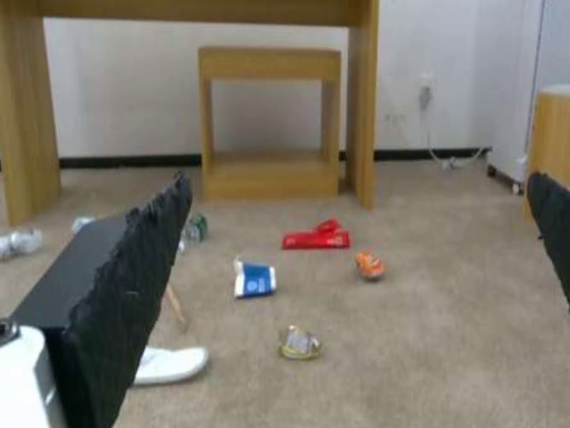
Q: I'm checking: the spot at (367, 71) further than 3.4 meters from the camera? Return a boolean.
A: False
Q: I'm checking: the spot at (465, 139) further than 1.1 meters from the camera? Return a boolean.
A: True
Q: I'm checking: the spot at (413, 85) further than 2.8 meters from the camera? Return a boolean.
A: False
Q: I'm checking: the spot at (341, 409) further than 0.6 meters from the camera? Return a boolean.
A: True
